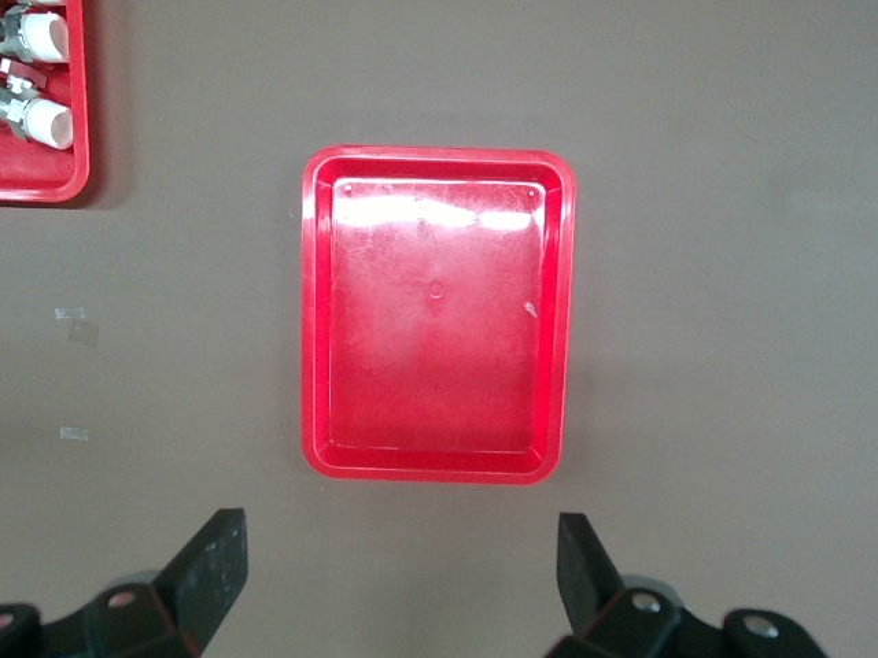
Prompt: What's the planar correction from the current tool axis to the plain red tray at (436, 250), in cm?
Response: 0.9 cm right; 9.8 cm up

Prompt: From the tips of the fingers, how far forward along the approach axis is the plain red tray at (436, 250), in cm?
Response: 39.8 cm

